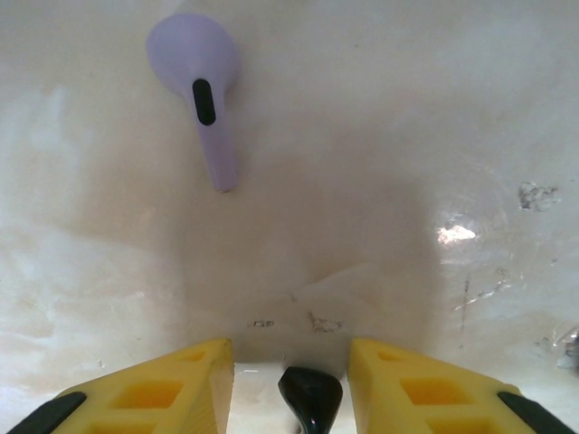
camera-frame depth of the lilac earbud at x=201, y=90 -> 6.0 cm
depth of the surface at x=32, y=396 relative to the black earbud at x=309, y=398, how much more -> 2.2 cm
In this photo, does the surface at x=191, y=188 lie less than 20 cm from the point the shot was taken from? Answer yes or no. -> Yes
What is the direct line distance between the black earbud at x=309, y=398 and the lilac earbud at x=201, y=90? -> 7.3 cm
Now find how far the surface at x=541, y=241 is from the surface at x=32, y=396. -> 14.7 cm
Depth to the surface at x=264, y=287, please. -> 8.7 cm
